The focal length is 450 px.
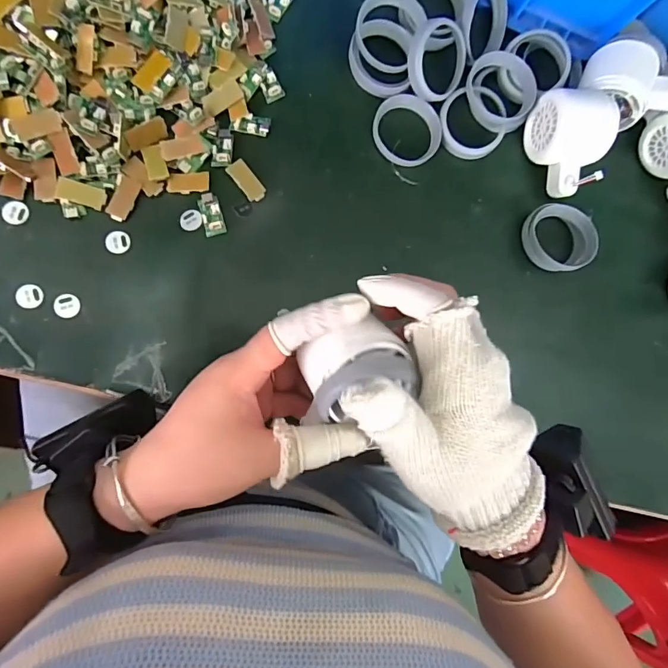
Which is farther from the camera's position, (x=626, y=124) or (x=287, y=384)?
(x=626, y=124)

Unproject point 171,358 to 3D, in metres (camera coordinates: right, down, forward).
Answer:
(-0.118, 0.018, 0.323)

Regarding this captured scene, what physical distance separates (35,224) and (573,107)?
1.378ft

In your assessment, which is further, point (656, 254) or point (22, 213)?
point (656, 254)

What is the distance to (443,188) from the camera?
0.390 m

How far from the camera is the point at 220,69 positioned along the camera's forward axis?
349 millimetres

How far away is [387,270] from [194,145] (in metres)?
0.179

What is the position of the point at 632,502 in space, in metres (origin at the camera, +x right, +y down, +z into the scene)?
(0.266, 0.150, 0.396)

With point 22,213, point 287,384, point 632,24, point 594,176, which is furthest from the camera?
point 632,24

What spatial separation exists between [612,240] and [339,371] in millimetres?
334

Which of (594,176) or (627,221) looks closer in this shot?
(594,176)

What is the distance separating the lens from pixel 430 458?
21.3 cm

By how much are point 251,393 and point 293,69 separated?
0.908ft

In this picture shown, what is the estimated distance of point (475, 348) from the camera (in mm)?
225

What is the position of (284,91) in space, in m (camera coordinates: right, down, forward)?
(-0.040, -0.196, 0.359)

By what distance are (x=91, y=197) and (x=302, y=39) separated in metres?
0.213

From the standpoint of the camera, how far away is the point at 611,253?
1.355ft

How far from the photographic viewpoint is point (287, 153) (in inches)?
14.02

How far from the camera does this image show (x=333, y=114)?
0.368 m

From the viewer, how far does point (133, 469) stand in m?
0.232

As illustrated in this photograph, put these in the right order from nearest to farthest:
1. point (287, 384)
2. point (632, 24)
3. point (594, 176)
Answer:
1. point (287, 384)
2. point (594, 176)
3. point (632, 24)

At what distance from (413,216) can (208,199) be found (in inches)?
6.63

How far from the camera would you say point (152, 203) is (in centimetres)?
33.4
